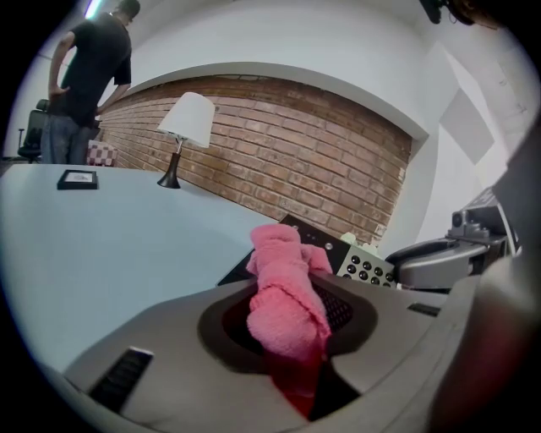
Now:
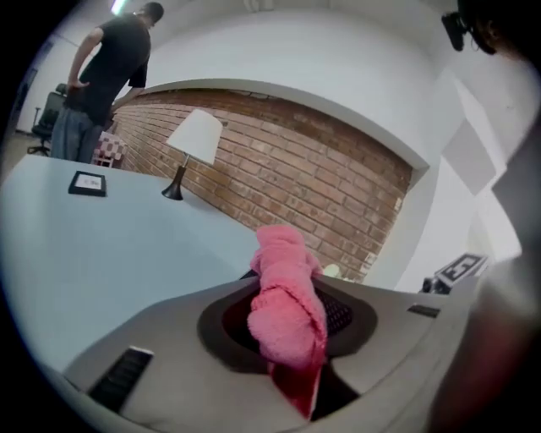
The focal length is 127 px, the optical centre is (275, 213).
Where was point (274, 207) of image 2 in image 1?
[277, 186]
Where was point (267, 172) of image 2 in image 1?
[266, 150]
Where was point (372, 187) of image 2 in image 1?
[374, 158]
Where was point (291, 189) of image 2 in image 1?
[292, 165]
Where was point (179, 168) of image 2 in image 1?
[173, 155]
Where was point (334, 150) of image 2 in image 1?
[332, 123]
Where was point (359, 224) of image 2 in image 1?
[366, 196]
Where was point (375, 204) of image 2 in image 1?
[379, 175]
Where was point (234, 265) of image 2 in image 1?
[245, 244]
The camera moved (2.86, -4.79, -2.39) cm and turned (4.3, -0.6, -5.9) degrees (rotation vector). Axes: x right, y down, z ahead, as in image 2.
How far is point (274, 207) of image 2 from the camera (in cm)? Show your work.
Match in image 1: (277, 186)
Lens distortion: small
Corrected for the turn = (277, 186) rotated by (-4.3, 0.6, 5.9) degrees = (281, 196)
Shift in y = 196 - 207 = -11 px
Pixels from centre = 196 - 213 = -17 px
Depth = (focal length · move down - pixels from centre · move ahead) / shift = (127 · (-4.79) - (-17) · (-2.39)) / (-11) = (-608.33 - 40.63) / (-11) = -648.96 / (-11) = 59.0 cm
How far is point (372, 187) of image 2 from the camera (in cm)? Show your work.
Match in image 1: (374, 158)
Lens distortion: too large to triangulate
Depth ≈ 50.7 cm
